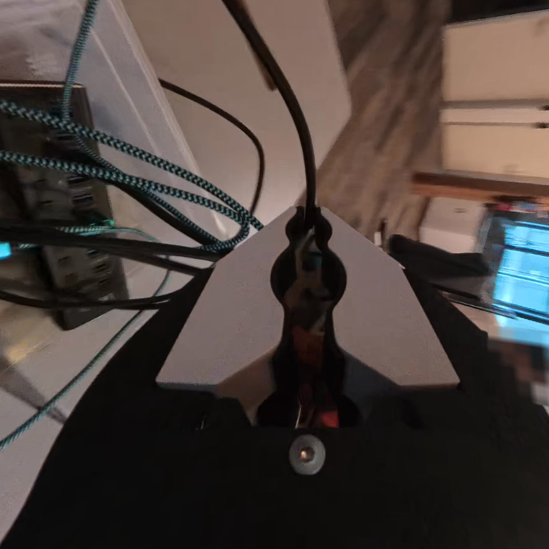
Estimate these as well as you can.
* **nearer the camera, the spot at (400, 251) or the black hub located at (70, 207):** black hub located at (70, 207)
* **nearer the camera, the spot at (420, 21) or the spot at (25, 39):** spot at (25, 39)
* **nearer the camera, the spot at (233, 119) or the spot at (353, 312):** spot at (353, 312)
